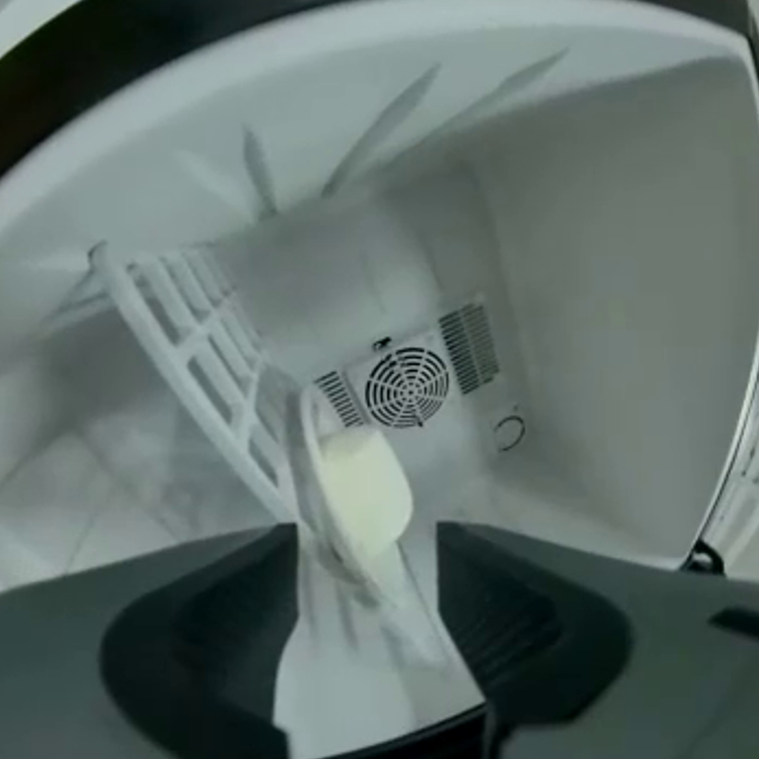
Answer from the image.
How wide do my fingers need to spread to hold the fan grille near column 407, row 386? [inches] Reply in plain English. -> Edge to edge, the fan grille near column 407, row 386 spans 3.1 in.
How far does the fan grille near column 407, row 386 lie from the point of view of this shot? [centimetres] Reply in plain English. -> From the viewpoint of this photo, the fan grille near column 407, row 386 is 29.6 cm away.
